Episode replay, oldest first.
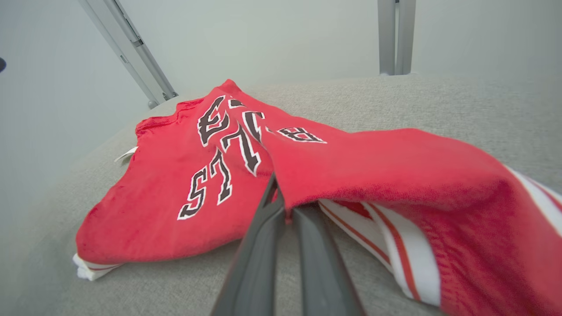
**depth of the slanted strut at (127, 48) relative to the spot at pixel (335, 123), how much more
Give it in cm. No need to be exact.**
The slanted strut at (127, 48) is 71 cm farther back.

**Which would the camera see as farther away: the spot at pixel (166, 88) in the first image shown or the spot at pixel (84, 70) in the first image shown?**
The spot at pixel (166, 88) in the first image shown is the farther one.

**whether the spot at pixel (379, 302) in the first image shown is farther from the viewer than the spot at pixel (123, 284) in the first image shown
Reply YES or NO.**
NO

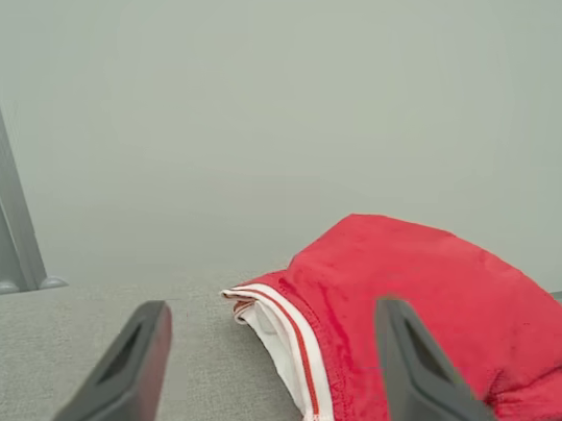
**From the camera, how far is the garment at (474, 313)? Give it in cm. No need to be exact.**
31 cm, roughly.

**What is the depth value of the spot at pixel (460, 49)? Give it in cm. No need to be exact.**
The camera is 76 cm from the spot at pixel (460, 49).

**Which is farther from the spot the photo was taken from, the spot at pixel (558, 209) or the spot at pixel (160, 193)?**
The spot at pixel (558, 209) sits farther back.

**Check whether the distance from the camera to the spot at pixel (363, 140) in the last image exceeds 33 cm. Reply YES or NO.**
YES

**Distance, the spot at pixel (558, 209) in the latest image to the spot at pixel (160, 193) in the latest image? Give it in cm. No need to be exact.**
It comes to 66 cm.

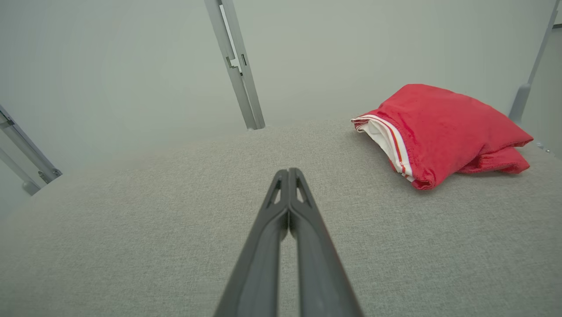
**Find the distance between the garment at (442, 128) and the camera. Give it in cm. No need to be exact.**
29 cm.

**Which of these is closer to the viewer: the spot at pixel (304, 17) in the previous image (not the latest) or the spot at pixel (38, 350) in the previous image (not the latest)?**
Going with the spot at pixel (38, 350) in the previous image (not the latest).

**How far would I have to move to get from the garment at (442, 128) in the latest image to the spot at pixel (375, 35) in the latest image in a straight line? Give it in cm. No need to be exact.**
About 50 cm, straight-line.

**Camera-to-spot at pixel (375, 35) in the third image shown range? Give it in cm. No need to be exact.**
65 cm.

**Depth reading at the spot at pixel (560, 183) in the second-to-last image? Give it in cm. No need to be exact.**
Estimated at 87 cm.

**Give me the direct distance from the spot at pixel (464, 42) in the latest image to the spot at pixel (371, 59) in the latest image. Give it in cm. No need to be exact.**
About 29 cm, straight-line.

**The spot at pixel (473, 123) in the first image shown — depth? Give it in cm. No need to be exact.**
Estimated at 18 cm.

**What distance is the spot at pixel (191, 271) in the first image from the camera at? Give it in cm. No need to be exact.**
The depth is 16 cm.

